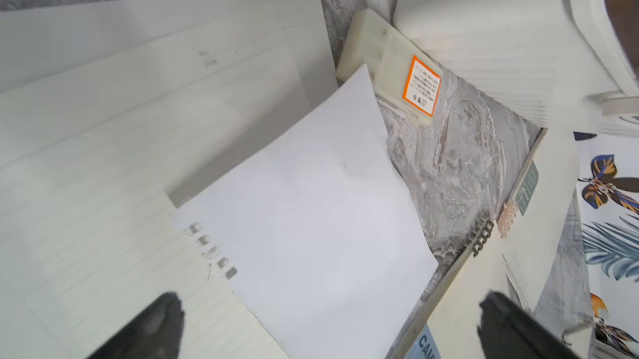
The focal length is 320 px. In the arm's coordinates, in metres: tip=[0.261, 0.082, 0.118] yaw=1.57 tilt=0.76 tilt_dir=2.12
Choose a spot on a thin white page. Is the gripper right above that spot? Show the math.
Thin white page: at (311, 220)
Spot straight below the gripper: (218, 215)
Offset right in the picture ≈ 0.062 m
Offset up in the picture ≈ -0.017 m
Picture right, in the arm's axes = (cos(yaw), sin(yaw)) = (cos(1.57), sin(1.57)) = (0.001, 1.000)
Picture up, in the arm's axes = (-sin(yaw), cos(yaw)) = (-1.000, 0.001)
Move = offset right × picture right + offset up × picture up = 0.062 × (0.001, 1.000) + (-0.017) × (-1.000, 0.001) = (0.017, 0.062) m
New position = tip + move = (0.261, 0.082) + (0.017, 0.062) = (0.278, 0.144) m
Length of the move = √(0.017² + 0.062²) = 0.064 m
Lined up (within 0.02 m)? 0.064 ≥ 0.02, so no
